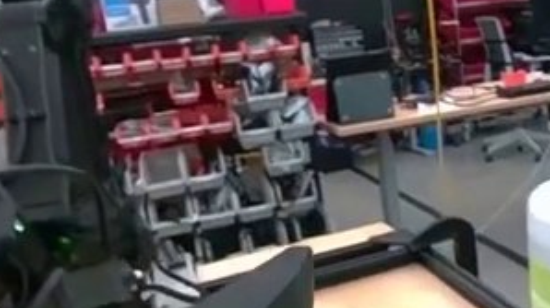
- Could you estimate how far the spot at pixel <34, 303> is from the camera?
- The spot at pixel <34, 303> is at a depth of 1.6ft.
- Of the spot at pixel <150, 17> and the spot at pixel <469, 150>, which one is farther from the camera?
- Between the spot at pixel <469, 150> and the spot at pixel <150, 17>, the more distant from the lens is the spot at pixel <469, 150>.
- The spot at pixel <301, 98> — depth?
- From the viewpoint of this photo, the spot at pixel <301, 98> is 7.9ft away.
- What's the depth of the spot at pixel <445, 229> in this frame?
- The depth of the spot at pixel <445, 229> is 2.5ft.
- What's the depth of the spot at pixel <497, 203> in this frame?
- The estimated depth of the spot at pixel <497, 203> from the camera is 10.7ft.
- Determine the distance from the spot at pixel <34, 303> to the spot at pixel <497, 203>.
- The spot at pixel <34, 303> and the spot at pixel <497, 203> are 10.3ft apart.
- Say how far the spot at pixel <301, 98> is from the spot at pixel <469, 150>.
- The segment joining the spot at pixel <301, 98> and the spot at pixel <469, 150> has a length of 8.5ft.
